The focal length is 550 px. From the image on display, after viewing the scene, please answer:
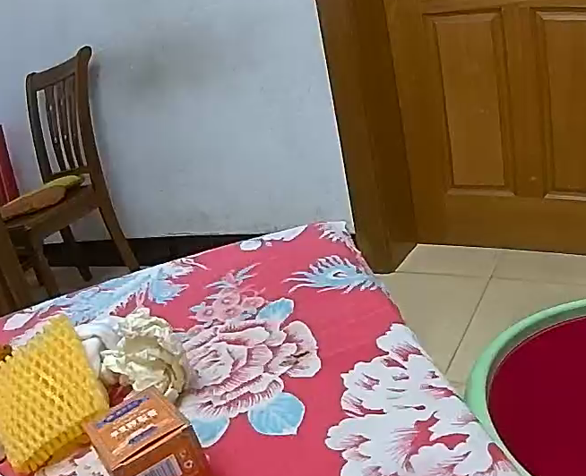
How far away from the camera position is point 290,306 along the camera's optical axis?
0.422m

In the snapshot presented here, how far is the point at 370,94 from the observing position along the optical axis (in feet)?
5.089

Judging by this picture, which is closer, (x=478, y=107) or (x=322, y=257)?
(x=322, y=257)

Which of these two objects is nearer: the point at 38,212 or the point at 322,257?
the point at 322,257

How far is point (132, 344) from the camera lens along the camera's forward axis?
12.46 inches

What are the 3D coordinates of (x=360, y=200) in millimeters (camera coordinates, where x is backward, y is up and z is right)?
(-1630, 112, 198)

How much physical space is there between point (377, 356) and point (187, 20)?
64.11 inches

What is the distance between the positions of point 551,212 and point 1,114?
7.730 ft

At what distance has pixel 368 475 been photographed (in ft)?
0.788

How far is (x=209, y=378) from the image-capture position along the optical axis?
0.352 meters

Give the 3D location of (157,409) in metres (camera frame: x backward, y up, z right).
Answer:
(-0.252, -0.080, -0.067)

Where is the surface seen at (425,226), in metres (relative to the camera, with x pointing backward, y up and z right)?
(-1.789, 0.042, 0.433)

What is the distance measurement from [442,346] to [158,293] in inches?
36.50

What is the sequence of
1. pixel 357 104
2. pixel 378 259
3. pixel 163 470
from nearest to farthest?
pixel 163 470, pixel 357 104, pixel 378 259

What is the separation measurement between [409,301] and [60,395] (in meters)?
1.281

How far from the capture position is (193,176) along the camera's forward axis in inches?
76.54

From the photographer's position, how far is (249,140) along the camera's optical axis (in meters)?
1.772

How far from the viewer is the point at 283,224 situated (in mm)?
1837

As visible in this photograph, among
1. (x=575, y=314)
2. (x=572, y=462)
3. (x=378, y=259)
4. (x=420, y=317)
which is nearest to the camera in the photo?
(x=575, y=314)

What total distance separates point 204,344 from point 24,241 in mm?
1547

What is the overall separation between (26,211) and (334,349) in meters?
1.775

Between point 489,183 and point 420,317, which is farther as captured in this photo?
point 489,183

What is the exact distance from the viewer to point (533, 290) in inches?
55.51
